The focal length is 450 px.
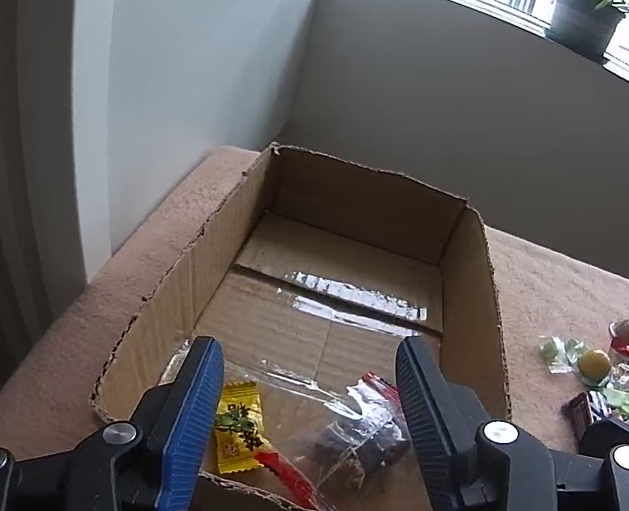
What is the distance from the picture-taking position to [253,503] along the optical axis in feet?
0.45

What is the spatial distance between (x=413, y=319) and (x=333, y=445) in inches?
5.32

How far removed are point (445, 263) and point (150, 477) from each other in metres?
0.31

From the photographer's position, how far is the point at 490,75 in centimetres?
72.7

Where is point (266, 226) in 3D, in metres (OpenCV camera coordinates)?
(-0.037, -0.023, 0.349)

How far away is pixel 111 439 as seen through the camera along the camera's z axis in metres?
0.08

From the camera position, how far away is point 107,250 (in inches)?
11.20

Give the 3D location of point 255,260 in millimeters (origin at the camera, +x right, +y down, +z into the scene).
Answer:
(-41, 4, 312)

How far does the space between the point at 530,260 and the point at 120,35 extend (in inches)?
15.75

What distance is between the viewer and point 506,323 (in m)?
0.33

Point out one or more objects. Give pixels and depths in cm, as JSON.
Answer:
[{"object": "yellow wrapped sweet", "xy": [238, 429], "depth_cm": 19.7}, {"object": "red wrapper", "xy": [289, 477], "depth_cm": 18.2}]

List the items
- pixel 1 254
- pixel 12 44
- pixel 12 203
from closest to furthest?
pixel 12 44
pixel 12 203
pixel 1 254

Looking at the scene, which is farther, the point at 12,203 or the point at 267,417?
the point at 12,203

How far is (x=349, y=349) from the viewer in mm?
273

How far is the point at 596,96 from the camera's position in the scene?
694 millimetres

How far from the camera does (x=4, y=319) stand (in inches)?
13.03

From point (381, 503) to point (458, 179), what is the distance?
75.8 centimetres

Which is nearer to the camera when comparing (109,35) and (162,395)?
(162,395)
